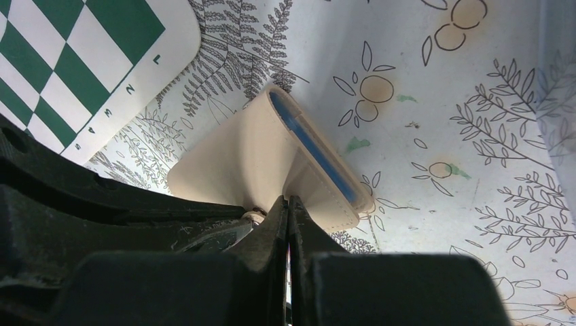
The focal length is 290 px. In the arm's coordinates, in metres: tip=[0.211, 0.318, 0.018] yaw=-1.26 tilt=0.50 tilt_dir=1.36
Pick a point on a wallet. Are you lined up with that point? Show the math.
Wallet: at (267, 157)
Spot straight below the gripper: (300, 185)
Offset right in the picture ≈ -0.011 m
Offset up in the picture ≈ 0.024 m
Picture right, in the arm's axes = (cos(yaw), sin(yaw)) = (cos(-1.26), sin(-1.26)) = (0.306, -0.952)
Picture up, in the arm's axes = (-sin(yaw), cos(yaw)) = (0.952, 0.306)
Move = offset right × picture right + offset up × picture up = -0.011 × (0.306, -0.952) + 0.024 × (0.952, 0.306) = (0.019, 0.018) m
Goal = tip + move = (0.211, 0.318) + (0.019, 0.018) = (0.230, 0.336) m
Length of the move = √(0.019² + 0.018²) = 0.026 m
Lined up (within 0.02 m)? 0.026 ≥ 0.02, so no
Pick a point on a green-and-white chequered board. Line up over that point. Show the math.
Green-and-white chequered board: at (94, 53)
Spot straight below the gripper: (300, 185)
Offset right in the picture ≈ -0.130 m
Offset up in the picture ≈ 0.056 m
Picture right, in the arm's axes = (cos(yaw), sin(yaw)) = (cos(-1.26), sin(-1.26)) = (0.306, -0.952)
Picture up, in the arm's axes = (-sin(yaw), cos(yaw)) = (0.952, 0.306)
Move = offset right × picture right + offset up × picture up = -0.130 × (0.306, -0.952) + 0.056 × (0.952, 0.306) = (0.014, 0.141) m
Goal = tip + move = (0.211, 0.318) + (0.014, 0.141) = (0.225, 0.459) m
Length of the move = √(0.014² + 0.141²) = 0.142 m
Lined up already (within 0.02 m)? 0.142 ≥ 0.02, so no
